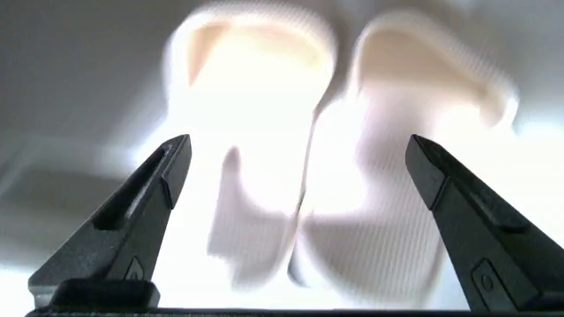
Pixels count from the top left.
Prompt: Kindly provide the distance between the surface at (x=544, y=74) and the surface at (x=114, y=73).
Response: The surface at (x=544, y=74) and the surface at (x=114, y=73) sit about 11.2 in from each other.

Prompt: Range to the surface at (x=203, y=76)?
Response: The distance from the camera to the surface at (x=203, y=76) comes out to 7.7 in.

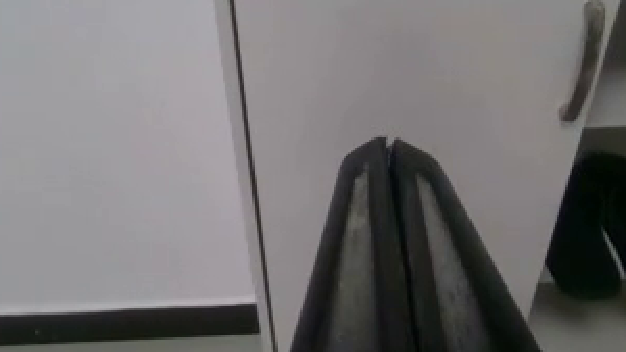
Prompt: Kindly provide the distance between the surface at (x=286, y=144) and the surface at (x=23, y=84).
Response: The surface at (x=286, y=144) and the surface at (x=23, y=84) sit about 19.1 in from each other.

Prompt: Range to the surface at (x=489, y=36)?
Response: The distance from the camera to the surface at (x=489, y=36) comes out to 19.6 in.

